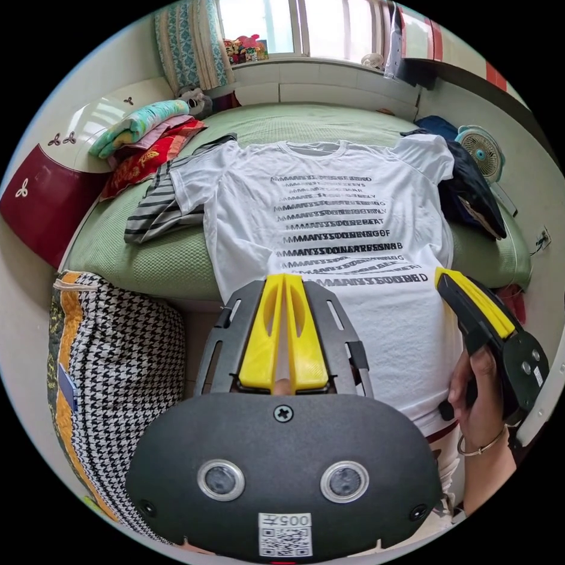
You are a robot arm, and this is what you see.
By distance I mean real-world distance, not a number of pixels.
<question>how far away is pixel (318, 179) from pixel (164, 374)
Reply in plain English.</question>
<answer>Close to 79.2cm.</answer>
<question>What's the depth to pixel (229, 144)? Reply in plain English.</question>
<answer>I'd say 38.0cm.</answer>
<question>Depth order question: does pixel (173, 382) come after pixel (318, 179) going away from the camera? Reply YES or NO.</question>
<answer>YES</answer>
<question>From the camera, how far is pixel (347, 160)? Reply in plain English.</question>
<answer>39.0cm or so.</answer>
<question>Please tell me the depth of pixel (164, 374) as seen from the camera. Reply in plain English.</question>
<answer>Pixel (164, 374) sits about 47.0cm away.</answer>
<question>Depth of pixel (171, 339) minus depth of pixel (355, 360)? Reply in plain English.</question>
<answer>45.6cm farther.</answer>
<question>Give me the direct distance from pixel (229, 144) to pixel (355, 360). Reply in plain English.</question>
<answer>They're about 57.0cm apart.</answer>
